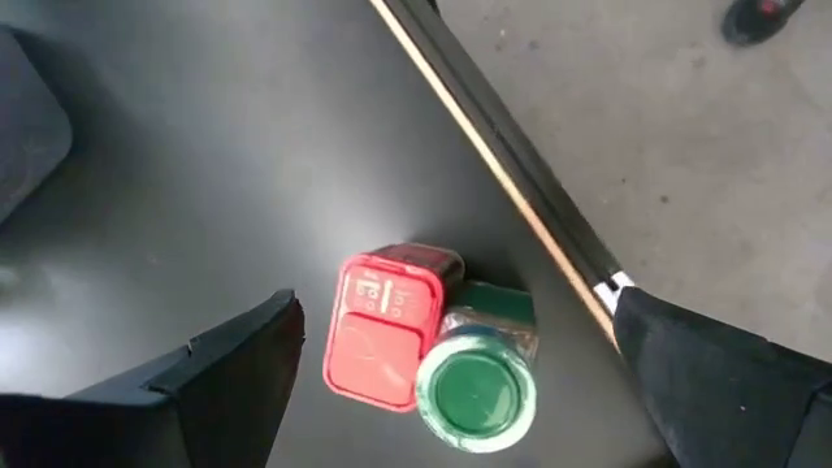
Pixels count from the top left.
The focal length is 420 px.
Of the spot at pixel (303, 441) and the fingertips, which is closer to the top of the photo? the fingertips
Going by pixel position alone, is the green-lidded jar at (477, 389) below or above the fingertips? below
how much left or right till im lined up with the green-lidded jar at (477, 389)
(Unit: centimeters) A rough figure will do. right: 1 cm
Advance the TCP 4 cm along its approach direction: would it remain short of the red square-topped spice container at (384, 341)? yes
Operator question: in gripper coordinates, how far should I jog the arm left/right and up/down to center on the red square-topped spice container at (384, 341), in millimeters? left: 26 mm, then down: 49 mm
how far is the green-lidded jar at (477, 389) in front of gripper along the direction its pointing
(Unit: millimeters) 27 mm
